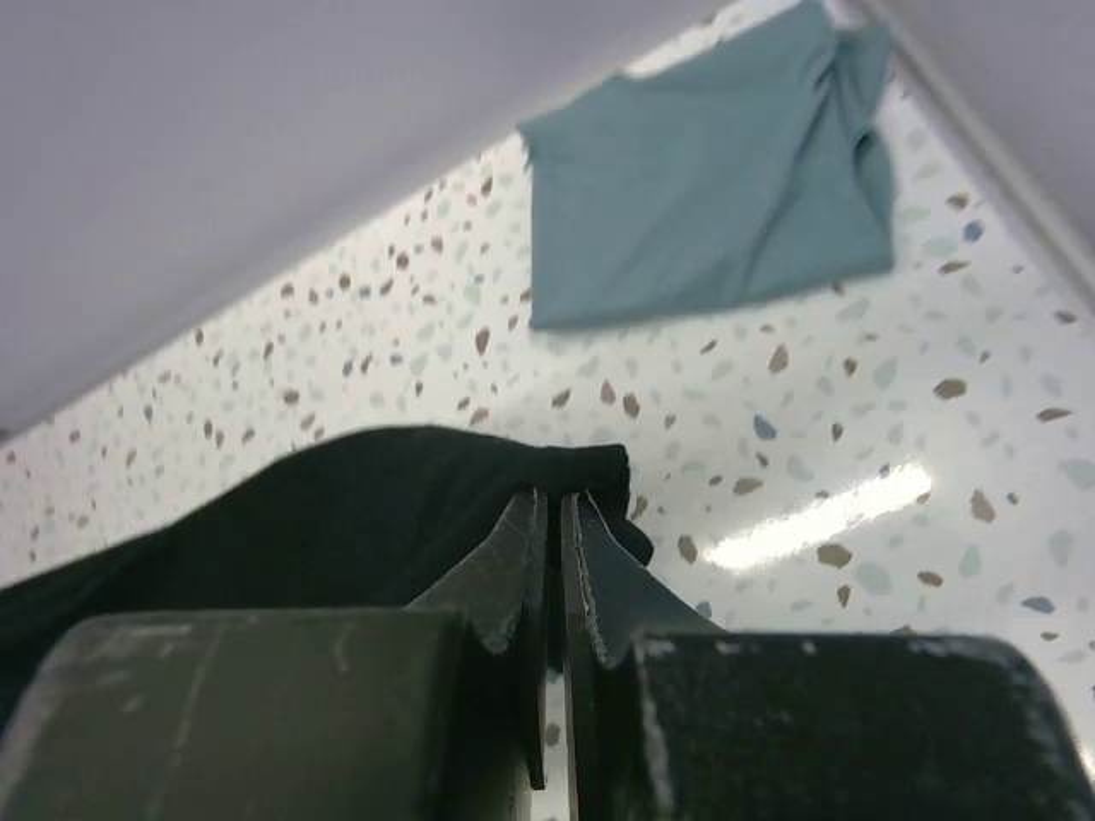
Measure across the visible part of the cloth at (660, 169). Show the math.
Physical size ≈ 27.8 cm
Endpoints: (532, 188), (878, 139)
Size in pixels = √((878 - 532)² + (188 - 139)²) = 349 px
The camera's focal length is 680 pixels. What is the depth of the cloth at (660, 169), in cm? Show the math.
Distance from the camera = focal length × physical size / size in pixels = 680 × 27.8 / 349 = 54.2 cm
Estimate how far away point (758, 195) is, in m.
0.505
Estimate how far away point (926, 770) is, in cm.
2.9
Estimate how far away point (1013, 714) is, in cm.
3.1
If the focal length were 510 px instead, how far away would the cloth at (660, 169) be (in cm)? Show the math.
Distance from the camera = focal length × physical size / size in pixels = 510 × 27.8 / 349 = 40.6 cm
